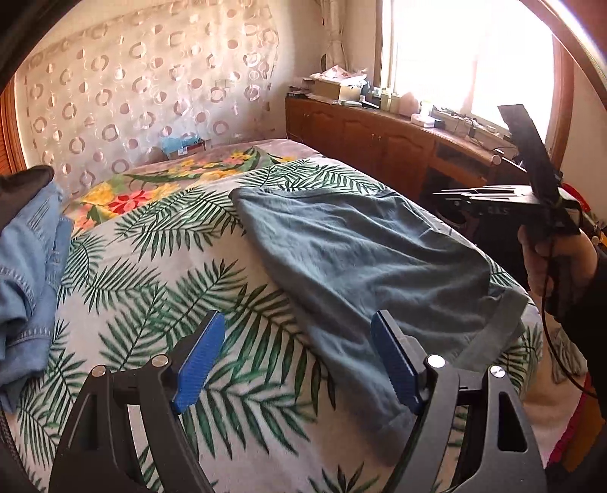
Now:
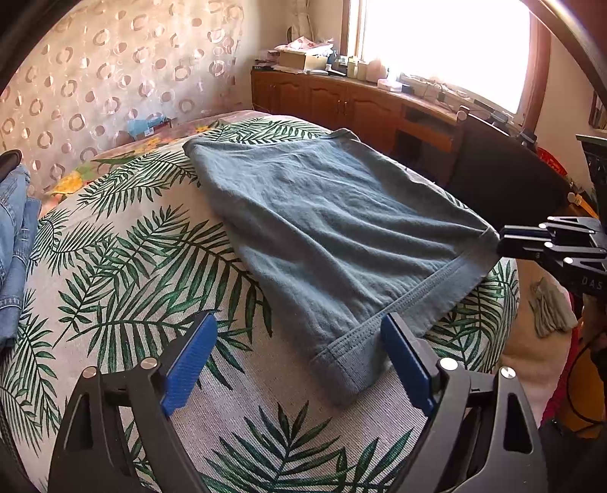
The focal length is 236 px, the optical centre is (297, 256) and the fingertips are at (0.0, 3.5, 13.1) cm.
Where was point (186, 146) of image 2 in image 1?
[234, 194]
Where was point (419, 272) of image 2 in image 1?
[456, 345]
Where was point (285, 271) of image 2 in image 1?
[348, 350]
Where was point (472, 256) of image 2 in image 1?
[500, 324]
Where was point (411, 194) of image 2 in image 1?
[449, 260]
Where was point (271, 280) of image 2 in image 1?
[334, 357]
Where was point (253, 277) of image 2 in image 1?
[317, 351]
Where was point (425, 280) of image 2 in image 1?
[461, 354]
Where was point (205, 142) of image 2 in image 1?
[254, 194]
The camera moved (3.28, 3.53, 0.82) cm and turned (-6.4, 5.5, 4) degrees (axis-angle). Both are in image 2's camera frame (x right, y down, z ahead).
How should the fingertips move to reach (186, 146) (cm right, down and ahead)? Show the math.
Same point in image 1: (234, 194)
Lens distortion: too large to triangulate
Depth ≈ 23.9 cm
Right of the camera ≈ -13.4 cm
Down from the camera ≈ -13.3 cm
From the fingertips = (right, down, depth) - fingertips = (-13.4, -13.3, 23.9) - (0.0, 3.5, 13.1) = (-13.4, -16.8, 10.8) cm
Between the fingers? no
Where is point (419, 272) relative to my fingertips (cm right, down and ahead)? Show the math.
Same point in image 1: (456, 345)
Lens distortion: too large to triangulate
Depth ≈ 14.1 cm
Right of the camera ≈ 8.1 cm
Down from the camera ≈ 1.1 cm
From the fingertips = (right, down, depth) - fingertips = (8.1, 1.1, 14.1) - (0.0, 3.5, 13.1) = (8.1, -2.4, 1.0) cm
Between the fingers? no
